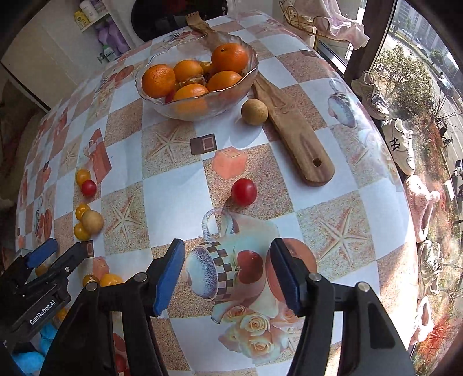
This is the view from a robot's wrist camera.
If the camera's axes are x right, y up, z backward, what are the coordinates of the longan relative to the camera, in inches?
[0.9, 3.0, -5.6]

